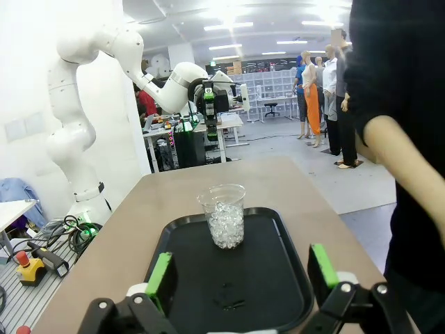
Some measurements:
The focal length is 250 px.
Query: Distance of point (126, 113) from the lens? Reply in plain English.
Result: The camera depth at point (126, 113) is 175.7 cm.
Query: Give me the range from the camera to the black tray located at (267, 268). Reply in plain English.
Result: Measured from the camera, the black tray located at (267, 268) is 38.2 cm away.
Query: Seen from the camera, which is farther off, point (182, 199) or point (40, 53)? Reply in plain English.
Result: Comparing point (182, 199) with point (40, 53), the object at greater depth is point (40, 53).
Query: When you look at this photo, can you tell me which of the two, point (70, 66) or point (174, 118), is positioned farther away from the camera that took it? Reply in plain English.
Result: As for point (70, 66) and point (174, 118), the farther away is point (174, 118).
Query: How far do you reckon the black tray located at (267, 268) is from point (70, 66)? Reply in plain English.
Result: A straight line from the black tray located at (267, 268) to point (70, 66) would be 80.8 cm long.
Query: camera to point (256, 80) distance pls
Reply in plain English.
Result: The depth of point (256, 80) is 537.7 cm.
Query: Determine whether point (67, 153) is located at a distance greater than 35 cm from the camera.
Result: Yes.
